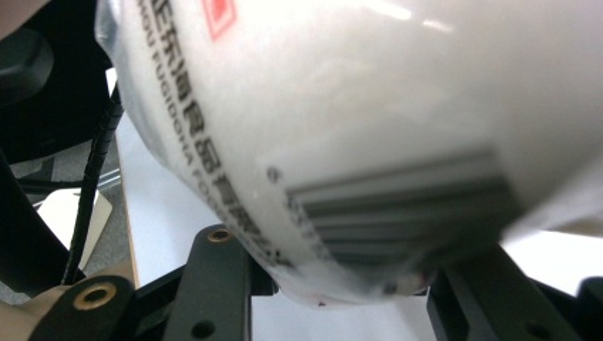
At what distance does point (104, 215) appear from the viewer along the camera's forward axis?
3.481 feet

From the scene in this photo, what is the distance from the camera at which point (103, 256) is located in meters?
0.98

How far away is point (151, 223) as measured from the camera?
0.664ft

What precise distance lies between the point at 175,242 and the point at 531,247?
19.8 centimetres

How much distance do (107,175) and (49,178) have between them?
0.25 metres

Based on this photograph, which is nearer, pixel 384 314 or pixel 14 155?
pixel 384 314

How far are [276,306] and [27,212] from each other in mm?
266

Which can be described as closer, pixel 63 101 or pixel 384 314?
pixel 384 314

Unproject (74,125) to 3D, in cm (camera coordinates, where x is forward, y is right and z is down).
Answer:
(112.0, -82.6, -16.3)

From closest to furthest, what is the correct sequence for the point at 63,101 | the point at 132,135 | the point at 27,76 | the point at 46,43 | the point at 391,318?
1. the point at 391,318
2. the point at 27,76
3. the point at 46,43
4. the point at 132,135
5. the point at 63,101

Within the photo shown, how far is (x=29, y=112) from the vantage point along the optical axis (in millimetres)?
1027

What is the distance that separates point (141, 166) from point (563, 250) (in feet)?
0.89

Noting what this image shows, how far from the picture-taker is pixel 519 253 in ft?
0.51

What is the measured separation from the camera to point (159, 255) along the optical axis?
0.19 m

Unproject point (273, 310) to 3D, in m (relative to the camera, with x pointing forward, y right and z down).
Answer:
(0.157, -0.014, 0.072)

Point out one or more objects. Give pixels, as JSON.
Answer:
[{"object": "red-and-white plastic pouch", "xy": [340, 128]}]

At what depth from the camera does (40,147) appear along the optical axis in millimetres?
1126

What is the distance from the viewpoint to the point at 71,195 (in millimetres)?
1032
